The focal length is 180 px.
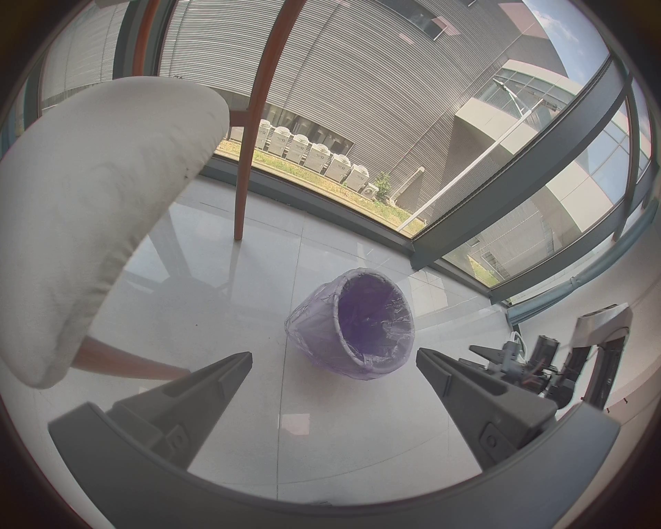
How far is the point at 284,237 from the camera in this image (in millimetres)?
610

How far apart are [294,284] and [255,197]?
0.373 m

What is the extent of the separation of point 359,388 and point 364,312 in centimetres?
27.1

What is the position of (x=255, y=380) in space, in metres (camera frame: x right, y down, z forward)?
(-0.189, 0.287, 0.374)

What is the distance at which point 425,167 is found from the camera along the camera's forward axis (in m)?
0.593

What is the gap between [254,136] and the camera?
0.869 feet

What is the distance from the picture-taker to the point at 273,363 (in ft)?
1.362

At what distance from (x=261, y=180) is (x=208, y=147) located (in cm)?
56.2

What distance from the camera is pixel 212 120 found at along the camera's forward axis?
12.0cm

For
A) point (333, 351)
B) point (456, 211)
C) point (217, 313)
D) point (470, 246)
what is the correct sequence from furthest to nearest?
point (470, 246) > point (456, 211) > point (217, 313) > point (333, 351)

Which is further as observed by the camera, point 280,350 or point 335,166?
point 335,166

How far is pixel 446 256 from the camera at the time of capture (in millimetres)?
1071

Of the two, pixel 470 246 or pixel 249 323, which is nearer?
pixel 249 323

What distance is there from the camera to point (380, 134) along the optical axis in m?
0.508

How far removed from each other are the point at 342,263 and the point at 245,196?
0.420 meters

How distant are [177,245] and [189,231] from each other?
5.9cm

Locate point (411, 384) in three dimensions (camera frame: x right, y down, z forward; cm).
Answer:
(31.1, 46.5, 57.9)

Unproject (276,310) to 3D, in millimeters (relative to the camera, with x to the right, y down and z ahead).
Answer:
(-157, 128, 486)

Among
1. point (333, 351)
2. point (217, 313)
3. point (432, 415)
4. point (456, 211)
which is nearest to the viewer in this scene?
point (333, 351)

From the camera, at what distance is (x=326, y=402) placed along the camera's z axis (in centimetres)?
42.4

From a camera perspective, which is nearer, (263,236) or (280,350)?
(280,350)

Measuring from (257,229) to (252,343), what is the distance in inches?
14.37

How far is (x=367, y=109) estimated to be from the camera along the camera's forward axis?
442 mm
